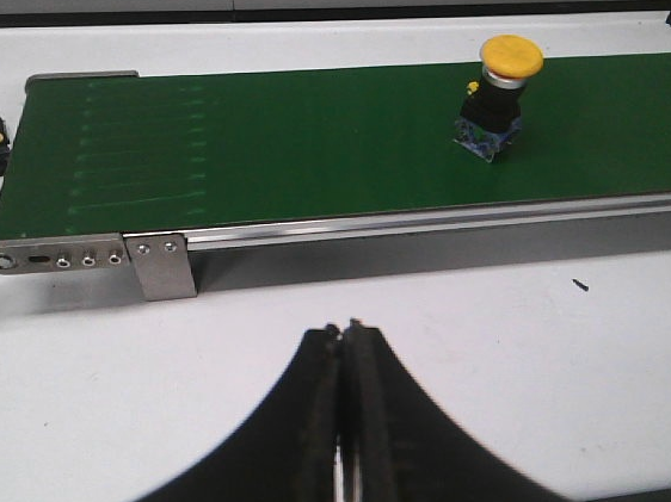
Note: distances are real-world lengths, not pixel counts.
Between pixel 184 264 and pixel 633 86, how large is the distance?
0.375 meters

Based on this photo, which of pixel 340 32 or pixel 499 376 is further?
pixel 340 32

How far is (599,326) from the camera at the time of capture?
1.370ft

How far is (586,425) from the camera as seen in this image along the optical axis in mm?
374

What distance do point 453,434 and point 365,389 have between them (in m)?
0.016

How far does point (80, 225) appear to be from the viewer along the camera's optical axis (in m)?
0.352

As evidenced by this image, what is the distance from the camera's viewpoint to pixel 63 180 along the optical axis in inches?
14.71

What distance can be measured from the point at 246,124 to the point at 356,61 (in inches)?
8.62

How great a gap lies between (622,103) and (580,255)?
12.4 cm

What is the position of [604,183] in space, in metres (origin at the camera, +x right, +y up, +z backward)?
(0.183, 0.046, -0.399)

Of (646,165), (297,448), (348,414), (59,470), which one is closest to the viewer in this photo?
(297,448)

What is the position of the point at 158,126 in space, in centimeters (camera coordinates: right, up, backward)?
(-12.3, 8.6, -40.9)

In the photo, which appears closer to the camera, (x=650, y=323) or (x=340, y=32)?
(x=650, y=323)

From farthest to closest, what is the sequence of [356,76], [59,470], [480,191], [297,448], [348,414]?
[356,76] → [480,191] → [59,470] → [348,414] → [297,448]

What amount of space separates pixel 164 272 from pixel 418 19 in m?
0.424

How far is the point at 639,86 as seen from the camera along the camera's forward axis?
1.545ft

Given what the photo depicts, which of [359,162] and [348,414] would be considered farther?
[359,162]

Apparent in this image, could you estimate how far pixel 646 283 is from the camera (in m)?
0.443

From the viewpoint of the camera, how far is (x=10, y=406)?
0.360 metres

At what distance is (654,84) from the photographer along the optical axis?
18.69 inches

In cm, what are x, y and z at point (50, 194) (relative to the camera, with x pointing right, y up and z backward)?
(-17.5, 3.5, -36.6)

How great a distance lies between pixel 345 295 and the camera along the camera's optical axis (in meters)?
0.420

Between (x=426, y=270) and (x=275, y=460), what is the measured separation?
378 millimetres
